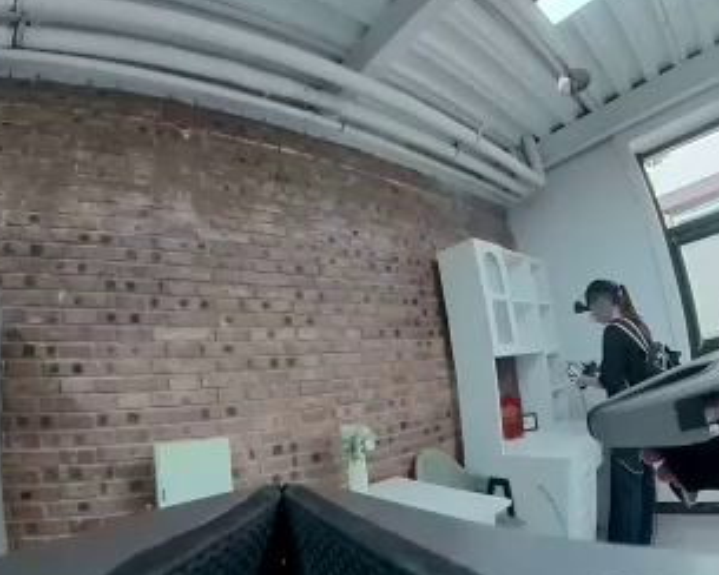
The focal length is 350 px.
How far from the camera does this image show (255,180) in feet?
5.11

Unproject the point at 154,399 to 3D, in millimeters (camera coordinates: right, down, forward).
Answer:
(-682, 380, 1034)

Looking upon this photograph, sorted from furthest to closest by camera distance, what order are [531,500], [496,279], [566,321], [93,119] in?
[566,321] > [496,279] > [531,500] > [93,119]

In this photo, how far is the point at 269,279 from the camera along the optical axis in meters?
1.46

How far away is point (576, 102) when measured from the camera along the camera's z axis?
8.223 feet

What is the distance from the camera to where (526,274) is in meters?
2.40

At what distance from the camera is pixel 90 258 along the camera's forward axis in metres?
1.01

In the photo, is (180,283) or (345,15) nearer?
(180,283)

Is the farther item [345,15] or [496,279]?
[496,279]

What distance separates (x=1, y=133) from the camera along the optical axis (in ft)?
2.85

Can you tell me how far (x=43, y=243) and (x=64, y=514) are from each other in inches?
36.24

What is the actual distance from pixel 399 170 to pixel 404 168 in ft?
0.19

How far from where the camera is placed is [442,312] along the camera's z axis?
85.45 inches

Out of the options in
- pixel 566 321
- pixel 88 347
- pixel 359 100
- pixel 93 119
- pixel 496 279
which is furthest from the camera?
pixel 566 321

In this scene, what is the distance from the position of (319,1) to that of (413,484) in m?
2.25

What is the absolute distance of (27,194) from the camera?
90.2 centimetres

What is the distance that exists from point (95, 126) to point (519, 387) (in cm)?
280.9

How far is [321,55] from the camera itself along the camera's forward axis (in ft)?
5.85

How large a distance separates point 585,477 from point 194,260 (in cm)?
209.5

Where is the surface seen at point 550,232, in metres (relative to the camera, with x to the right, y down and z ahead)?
(1.584, -0.465, 2.930)

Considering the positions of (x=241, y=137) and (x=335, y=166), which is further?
(x=335, y=166)

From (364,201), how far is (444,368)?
1.04 m

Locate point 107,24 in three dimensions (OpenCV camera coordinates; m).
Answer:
(-0.882, -1.042, 0.983)
